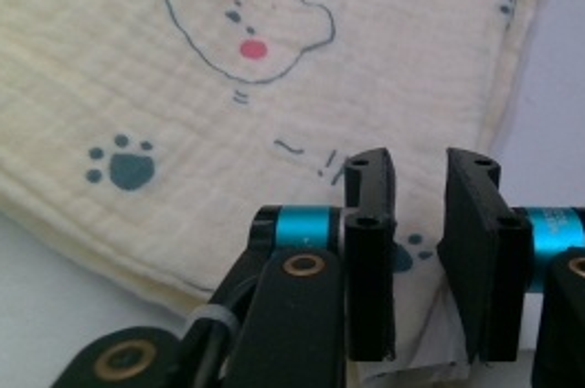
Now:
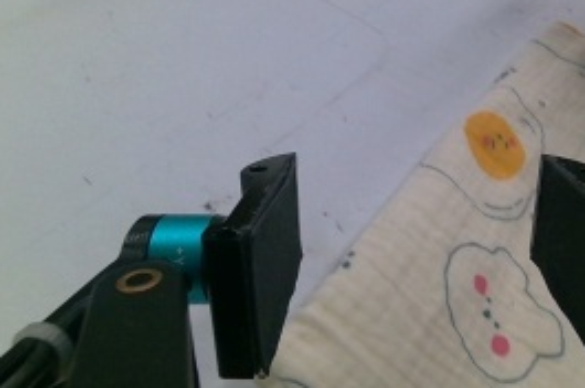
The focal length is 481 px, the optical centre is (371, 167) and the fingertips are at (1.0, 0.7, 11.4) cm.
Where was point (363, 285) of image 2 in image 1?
out of view
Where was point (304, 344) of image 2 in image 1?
out of view
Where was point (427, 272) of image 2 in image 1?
out of view
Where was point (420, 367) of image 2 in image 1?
[120, 68]
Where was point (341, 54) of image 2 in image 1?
out of view
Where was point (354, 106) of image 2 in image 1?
out of view
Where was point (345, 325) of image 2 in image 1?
out of view
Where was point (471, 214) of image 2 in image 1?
out of view
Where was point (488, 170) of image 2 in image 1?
out of view
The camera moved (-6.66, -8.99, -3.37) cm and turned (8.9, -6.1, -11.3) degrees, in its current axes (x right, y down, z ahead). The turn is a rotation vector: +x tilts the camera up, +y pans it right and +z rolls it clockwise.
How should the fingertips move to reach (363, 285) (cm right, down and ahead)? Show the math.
Same point in image 1: out of view, so can't triangulate
Depth by eye ≈ 17.9 cm
Right of the camera = (x − centre x) × depth ÷ focal length = (363 − 371) × 17.9 ÷ 481 = -0.3 cm
Down from the camera = (y − centre y) × depth ÷ focal length = (285 − 167) × 17.9 ÷ 481 = 4.4 cm
Offset = (right, down, depth) − fingertips = (-0.3, 4.4, 17.9) − (1.0, 0.7, 11.4) = (-1.3, 3.7, 6.5) cm
Would the fingertips close on that exact spot? no
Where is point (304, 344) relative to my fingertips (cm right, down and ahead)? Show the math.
Same point in image 1: out of view, so can't triangulate
Depth by eye ≈ 16.0 cm
Right of the camera = (x − centre x) × depth ÷ focal length = (304 − 371) × 16.0 ÷ 481 = -2.2 cm
Down from the camera = (y − centre y) × depth ÷ focal length = (344 − 167) × 16.0 ÷ 481 = 5.9 cm
Offset = (right, down, depth) − fingertips = (-2.2, 5.9, 16.0) − (1.0, 0.7, 11.4) = (-3.2, 5.2, 4.6) cm
Would the fingertips close on that exact spot? no
